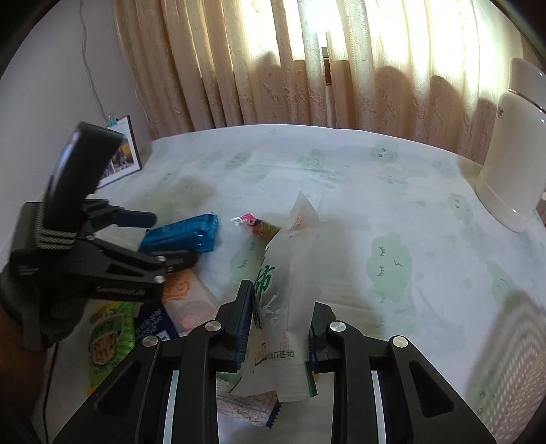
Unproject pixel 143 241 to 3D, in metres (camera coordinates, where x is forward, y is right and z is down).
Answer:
(0.193, -0.138, 0.012)

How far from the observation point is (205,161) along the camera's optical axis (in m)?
0.361

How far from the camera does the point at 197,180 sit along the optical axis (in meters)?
0.312

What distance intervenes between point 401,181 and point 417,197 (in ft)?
0.119

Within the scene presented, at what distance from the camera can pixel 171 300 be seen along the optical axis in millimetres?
146

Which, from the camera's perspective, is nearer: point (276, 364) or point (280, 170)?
point (276, 364)

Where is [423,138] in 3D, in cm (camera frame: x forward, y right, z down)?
(58.6, 56.4, -34.6)

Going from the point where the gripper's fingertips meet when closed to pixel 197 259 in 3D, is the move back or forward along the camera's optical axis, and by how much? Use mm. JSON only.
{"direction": "forward", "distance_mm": 58}

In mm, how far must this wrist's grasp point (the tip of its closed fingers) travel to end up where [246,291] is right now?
28

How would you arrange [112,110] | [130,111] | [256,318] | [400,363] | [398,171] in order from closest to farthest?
[400,363] < [256,318] < [398,171] < [112,110] < [130,111]

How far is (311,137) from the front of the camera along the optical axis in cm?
32.8

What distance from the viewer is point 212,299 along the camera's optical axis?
165 millimetres

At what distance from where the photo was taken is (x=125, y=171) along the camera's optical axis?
15.90 inches

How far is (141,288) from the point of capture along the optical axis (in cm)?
11.6

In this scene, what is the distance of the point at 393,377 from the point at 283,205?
205 mm

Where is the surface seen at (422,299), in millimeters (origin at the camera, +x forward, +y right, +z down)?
(133, 121, 55)

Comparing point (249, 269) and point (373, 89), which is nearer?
point (249, 269)

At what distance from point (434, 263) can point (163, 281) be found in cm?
22.7

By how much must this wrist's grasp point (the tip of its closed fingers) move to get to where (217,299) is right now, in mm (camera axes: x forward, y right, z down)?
(35, -48, 21)

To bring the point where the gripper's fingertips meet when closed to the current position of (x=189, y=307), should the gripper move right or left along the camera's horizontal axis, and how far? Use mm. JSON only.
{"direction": "left", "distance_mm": 65}

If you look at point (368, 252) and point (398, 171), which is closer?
point (368, 252)

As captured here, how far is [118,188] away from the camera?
0.367 metres

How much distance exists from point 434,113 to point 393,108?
180 mm

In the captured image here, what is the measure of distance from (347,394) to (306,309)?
0.141ft

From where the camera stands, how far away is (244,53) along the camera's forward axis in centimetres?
56.8

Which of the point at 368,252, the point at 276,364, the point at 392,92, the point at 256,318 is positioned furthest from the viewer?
the point at 392,92

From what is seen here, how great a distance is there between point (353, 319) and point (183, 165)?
0.381 meters
